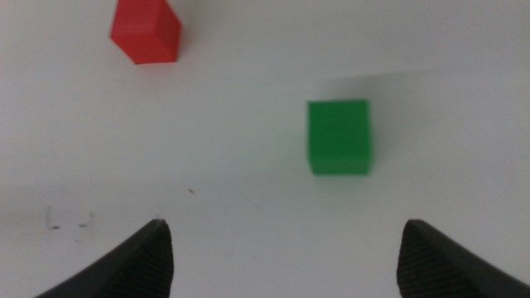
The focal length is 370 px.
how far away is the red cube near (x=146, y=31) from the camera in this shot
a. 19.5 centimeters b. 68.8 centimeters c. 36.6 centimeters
c.
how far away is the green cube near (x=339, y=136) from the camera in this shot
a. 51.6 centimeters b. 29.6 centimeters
b.
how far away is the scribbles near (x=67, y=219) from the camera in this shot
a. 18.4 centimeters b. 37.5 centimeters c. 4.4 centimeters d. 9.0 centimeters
b.
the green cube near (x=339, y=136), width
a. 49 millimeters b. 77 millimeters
a.
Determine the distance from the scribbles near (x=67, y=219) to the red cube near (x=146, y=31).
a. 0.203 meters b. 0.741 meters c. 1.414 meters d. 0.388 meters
a.
